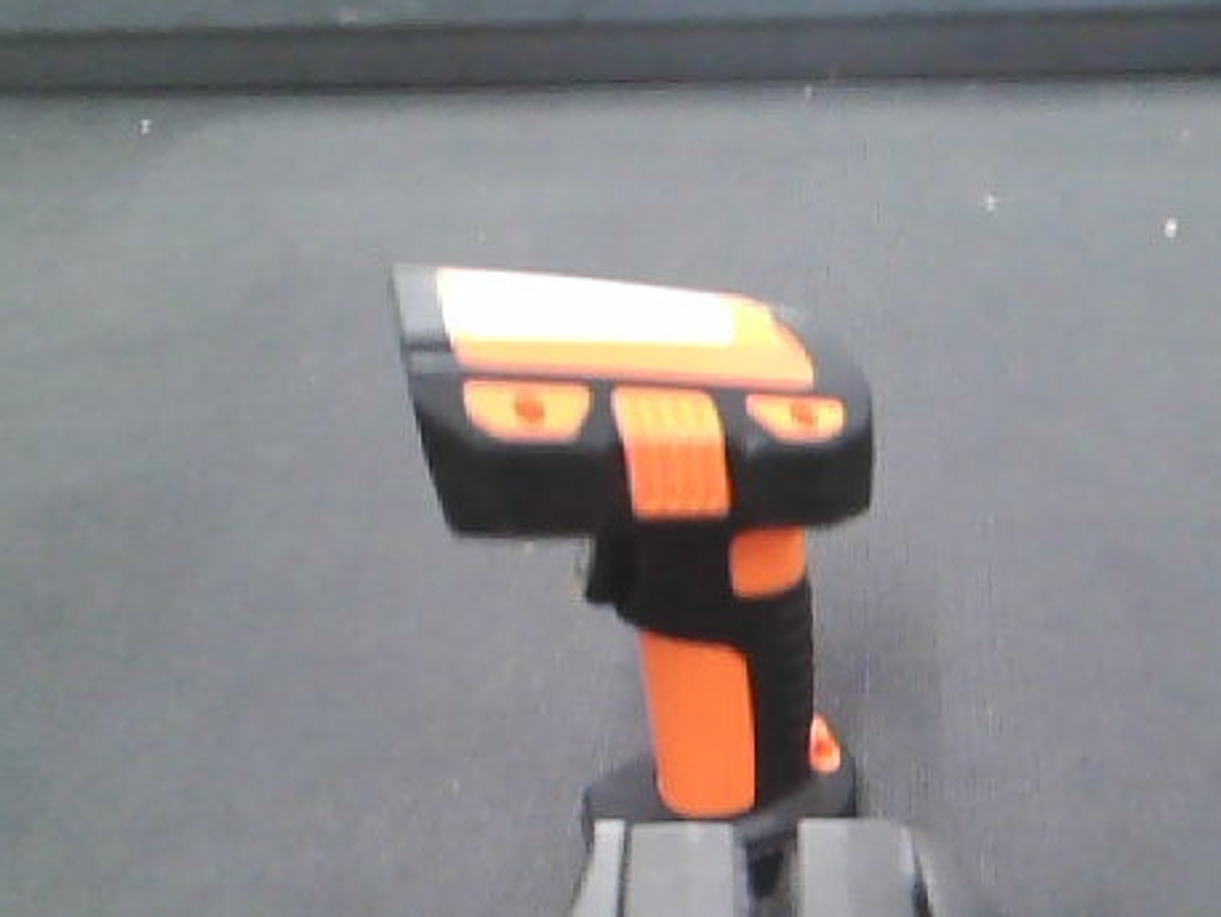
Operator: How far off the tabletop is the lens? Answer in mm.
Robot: 305 mm
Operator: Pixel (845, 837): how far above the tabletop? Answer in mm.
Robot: 220 mm
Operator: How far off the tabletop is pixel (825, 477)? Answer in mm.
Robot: 146 mm
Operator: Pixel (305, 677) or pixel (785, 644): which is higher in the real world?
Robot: pixel (785, 644)
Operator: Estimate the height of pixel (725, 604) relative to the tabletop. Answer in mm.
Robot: 108 mm
